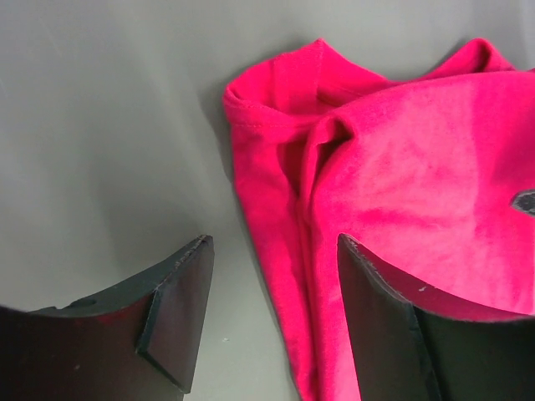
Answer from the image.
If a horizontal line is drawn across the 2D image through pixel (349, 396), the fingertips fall above it.
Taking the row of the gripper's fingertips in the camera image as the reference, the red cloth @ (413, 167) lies above it.
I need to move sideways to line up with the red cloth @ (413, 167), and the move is 8.0 cm right.
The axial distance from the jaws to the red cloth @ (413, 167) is 5.5 cm.
